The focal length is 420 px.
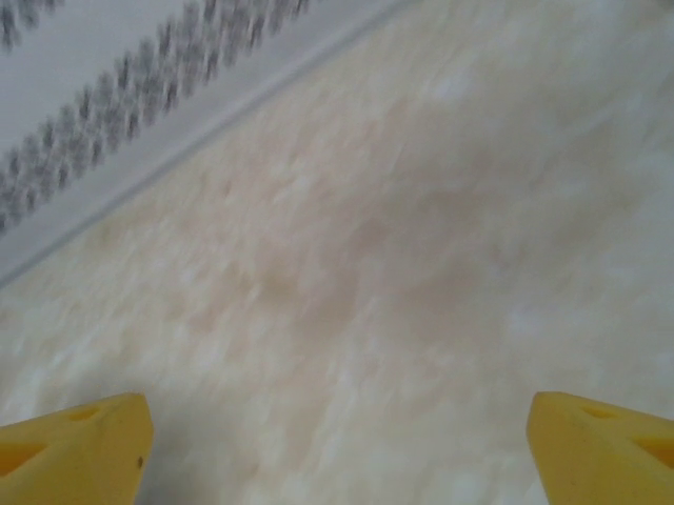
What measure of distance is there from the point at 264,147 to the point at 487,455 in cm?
32.9

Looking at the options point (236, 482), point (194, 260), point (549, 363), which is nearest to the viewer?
point (549, 363)

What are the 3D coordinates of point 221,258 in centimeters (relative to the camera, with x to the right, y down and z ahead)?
(-10.5, 0.1, 37.8)

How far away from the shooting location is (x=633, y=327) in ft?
0.687

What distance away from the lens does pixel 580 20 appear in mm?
301

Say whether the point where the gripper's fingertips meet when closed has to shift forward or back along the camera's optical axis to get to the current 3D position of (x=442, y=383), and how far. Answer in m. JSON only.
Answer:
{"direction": "forward", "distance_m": 0.149}

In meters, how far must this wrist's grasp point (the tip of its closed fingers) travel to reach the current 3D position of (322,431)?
0.188

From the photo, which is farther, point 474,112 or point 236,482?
point 474,112

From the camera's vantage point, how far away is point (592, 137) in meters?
0.261

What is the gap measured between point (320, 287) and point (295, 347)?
4.8 centimetres

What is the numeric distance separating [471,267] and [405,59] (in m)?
0.217

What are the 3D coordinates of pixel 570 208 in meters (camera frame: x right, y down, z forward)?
(0.141, -0.029, 0.249)

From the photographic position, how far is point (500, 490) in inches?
8.17

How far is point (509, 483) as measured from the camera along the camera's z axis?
0.207 m

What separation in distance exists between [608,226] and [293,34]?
1.172ft

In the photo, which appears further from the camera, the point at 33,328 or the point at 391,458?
the point at 33,328

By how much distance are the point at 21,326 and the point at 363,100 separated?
484 millimetres

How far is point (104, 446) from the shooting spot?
0.077m

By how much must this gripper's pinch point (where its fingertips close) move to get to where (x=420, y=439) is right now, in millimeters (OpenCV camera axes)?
(47, 69, 142)

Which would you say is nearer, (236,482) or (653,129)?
(653,129)

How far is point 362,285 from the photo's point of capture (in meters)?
0.296

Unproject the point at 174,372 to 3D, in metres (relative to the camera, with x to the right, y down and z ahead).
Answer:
(-0.137, 0.098, 0.347)

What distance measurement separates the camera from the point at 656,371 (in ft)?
0.649

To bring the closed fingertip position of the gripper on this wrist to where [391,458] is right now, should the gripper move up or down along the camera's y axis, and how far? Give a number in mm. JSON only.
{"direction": "down", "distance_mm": 81}

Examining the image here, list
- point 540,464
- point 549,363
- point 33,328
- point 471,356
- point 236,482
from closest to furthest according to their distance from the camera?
point 540,464, point 549,363, point 471,356, point 236,482, point 33,328

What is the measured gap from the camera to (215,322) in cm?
34.9

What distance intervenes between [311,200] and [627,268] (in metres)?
0.230
